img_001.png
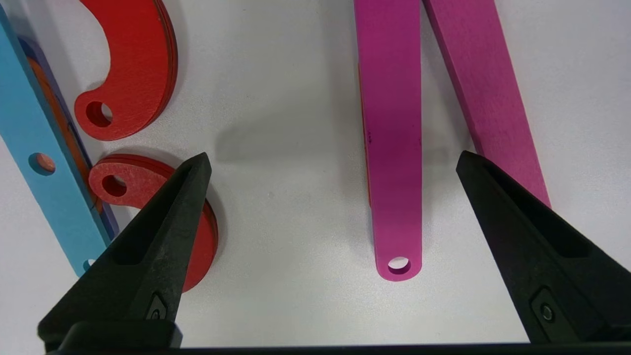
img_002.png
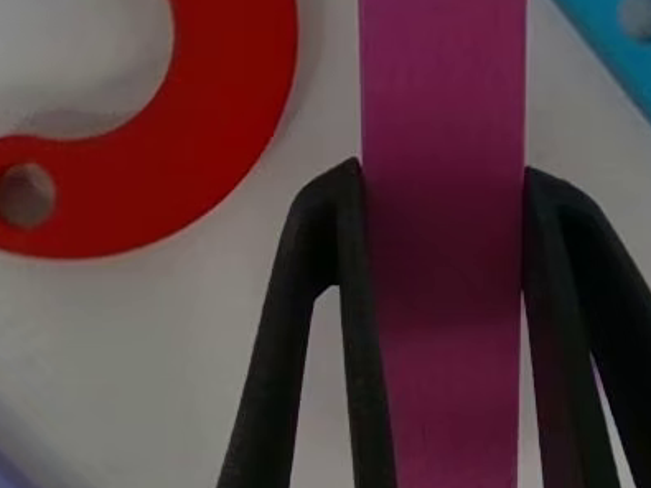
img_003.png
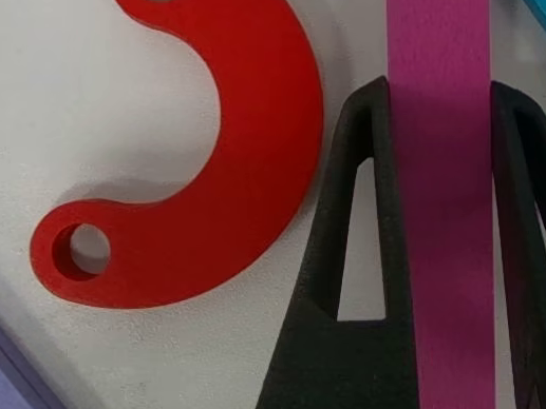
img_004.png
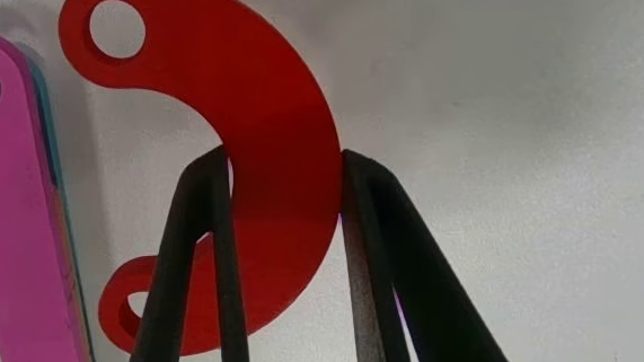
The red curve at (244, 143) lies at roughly 12 cm from the camera.
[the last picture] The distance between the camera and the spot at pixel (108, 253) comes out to 16 cm.
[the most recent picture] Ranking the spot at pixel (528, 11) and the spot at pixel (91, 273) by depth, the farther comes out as the spot at pixel (91, 273).
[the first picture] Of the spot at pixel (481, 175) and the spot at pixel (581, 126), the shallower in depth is the spot at pixel (481, 175).
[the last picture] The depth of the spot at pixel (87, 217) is 16 cm.
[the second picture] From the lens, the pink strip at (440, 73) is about 12 cm away.
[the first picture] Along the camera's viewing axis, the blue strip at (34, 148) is 12 cm out.
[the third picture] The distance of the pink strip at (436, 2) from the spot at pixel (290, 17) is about 3 cm.
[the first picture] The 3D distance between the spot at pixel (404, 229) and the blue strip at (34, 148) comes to 15 cm.
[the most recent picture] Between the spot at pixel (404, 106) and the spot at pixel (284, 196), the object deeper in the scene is the spot at pixel (404, 106).
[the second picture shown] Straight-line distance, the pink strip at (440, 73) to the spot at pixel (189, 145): 5 cm.
